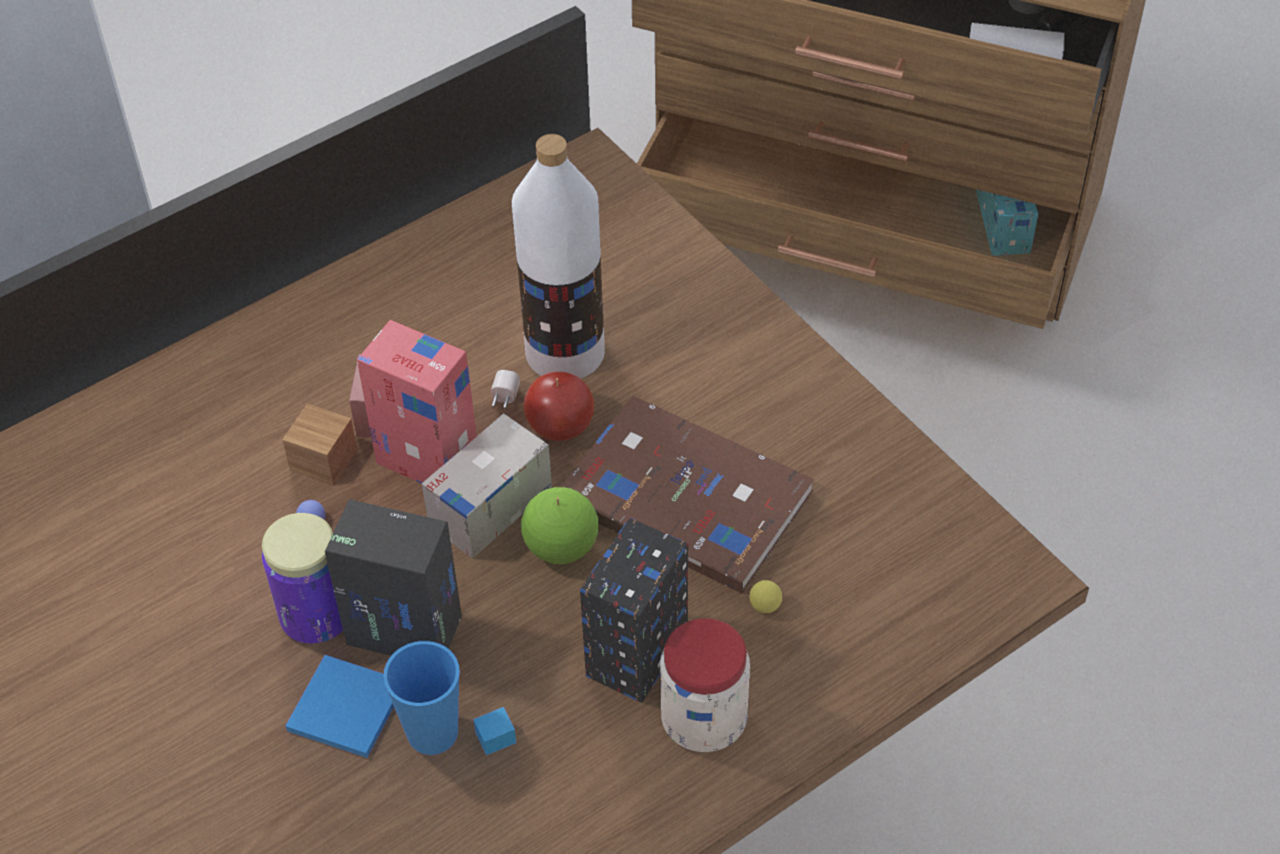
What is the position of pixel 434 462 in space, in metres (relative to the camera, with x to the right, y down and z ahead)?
(-0.212, 0.037, 2.074)

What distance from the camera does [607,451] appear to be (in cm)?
211.8

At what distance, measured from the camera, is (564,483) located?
2092 millimetres

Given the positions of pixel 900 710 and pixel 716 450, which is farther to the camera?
pixel 716 450

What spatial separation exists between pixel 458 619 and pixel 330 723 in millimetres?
166

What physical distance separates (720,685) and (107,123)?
1.223 m

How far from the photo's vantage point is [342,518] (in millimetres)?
1892

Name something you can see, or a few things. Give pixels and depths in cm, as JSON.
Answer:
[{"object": "bottle", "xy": [559, 264], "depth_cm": 206.1}, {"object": "tile", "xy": [343, 707], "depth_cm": 193.9}]

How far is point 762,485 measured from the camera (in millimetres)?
2086

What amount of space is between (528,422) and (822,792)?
2.976 ft

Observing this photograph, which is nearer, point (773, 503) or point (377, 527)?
point (377, 527)

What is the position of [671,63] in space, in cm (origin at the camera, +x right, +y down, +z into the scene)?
(5.0, -57.8, 319.8)

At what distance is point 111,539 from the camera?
81.91 inches

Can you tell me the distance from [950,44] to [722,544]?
1.090 meters

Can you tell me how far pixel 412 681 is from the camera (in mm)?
1901

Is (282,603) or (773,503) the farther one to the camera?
(773,503)

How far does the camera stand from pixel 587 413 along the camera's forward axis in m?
2.120

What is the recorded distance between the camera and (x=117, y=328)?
2228 millimetres
